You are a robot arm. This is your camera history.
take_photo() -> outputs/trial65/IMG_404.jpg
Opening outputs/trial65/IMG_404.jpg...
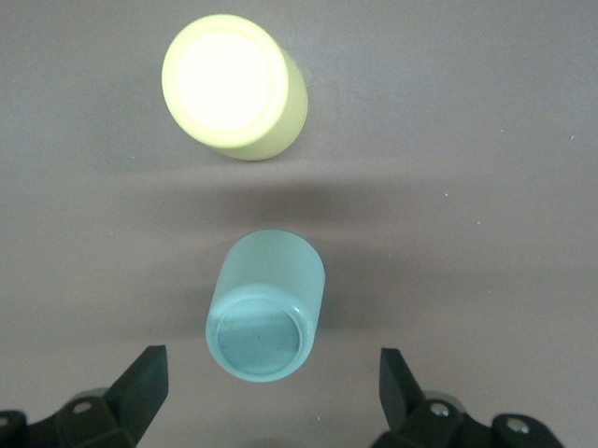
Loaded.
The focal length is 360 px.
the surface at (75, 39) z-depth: 231 mm.
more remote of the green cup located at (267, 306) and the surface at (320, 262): The surface at (320, 262).
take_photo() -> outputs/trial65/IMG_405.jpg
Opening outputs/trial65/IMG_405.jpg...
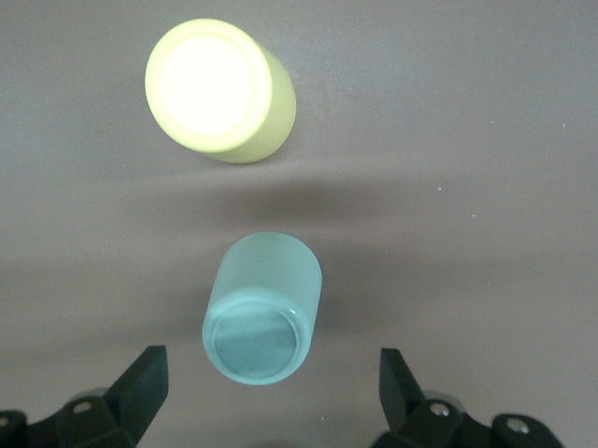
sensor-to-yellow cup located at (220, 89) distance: 157 mm.
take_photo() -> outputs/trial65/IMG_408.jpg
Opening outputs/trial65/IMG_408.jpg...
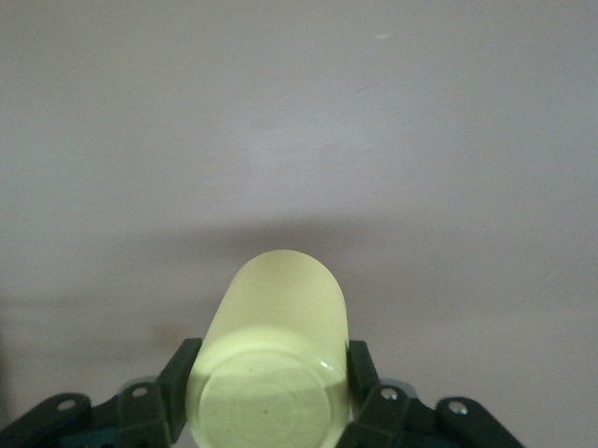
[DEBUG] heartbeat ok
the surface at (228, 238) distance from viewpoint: 321 mm.
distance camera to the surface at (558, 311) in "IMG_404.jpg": 270 mm.
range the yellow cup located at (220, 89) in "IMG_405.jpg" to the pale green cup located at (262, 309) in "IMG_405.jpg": 105 mm.
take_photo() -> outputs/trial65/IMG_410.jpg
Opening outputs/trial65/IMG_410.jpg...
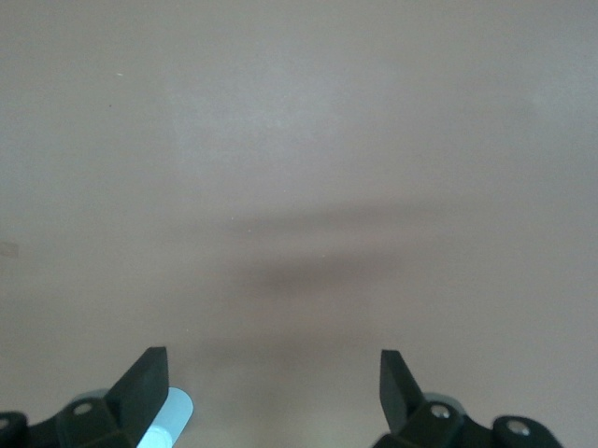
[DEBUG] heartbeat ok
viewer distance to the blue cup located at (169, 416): 557 mm.
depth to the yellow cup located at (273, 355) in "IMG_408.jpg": 117 mm.
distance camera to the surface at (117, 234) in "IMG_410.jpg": 563 mm.
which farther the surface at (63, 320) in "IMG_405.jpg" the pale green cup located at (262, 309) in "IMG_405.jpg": The surface at (63, 320) in "IMG_405.jpg".
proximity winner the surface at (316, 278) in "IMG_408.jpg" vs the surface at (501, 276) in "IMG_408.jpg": The surface at (316, 278) in "IMG_408.jpg".
